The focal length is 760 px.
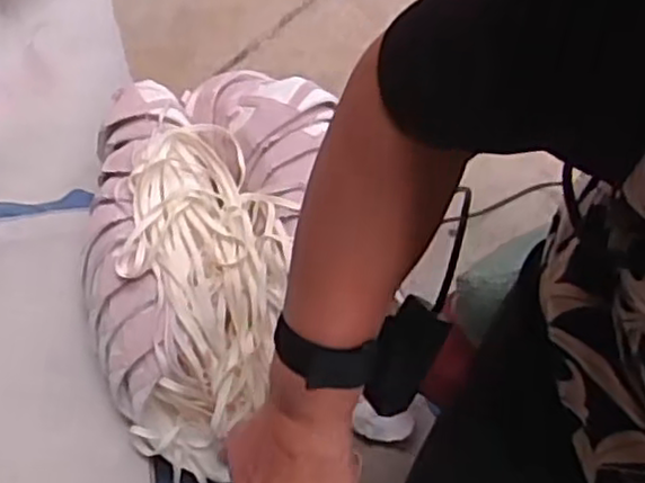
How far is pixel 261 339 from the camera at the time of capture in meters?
0.753

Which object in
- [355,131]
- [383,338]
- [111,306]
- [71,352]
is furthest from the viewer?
[71,352]

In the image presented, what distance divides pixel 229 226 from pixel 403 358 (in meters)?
0.384

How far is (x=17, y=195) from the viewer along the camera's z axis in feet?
3.136

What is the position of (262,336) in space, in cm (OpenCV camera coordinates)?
(-6.0, 9.4, 75.2)

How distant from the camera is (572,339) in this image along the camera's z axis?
402 millimetres

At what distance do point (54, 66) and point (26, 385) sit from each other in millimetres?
450

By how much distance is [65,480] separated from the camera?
0.773 metres

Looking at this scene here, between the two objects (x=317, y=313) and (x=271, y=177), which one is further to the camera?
(x=271, y=177)

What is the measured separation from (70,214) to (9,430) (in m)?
0.261

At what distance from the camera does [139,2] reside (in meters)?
1.029

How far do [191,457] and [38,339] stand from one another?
8.54 inches

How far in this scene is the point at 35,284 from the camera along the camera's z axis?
864mm

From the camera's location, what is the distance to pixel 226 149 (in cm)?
83.6

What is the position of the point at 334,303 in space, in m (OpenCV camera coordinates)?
(0.006, 0.033, 0.402)

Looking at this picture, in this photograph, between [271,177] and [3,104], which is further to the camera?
[3,104]

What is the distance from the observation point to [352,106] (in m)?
0.372

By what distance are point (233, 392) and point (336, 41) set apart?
48.7cm

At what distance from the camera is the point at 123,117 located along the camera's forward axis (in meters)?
0.833

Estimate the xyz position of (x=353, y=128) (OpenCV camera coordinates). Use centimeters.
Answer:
(1.5, -5.6, 37.6)

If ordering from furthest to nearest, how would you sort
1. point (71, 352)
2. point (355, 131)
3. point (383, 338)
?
point (71, 352) > point (383, 338) > point (355, 131)

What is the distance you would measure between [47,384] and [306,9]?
58.6cm
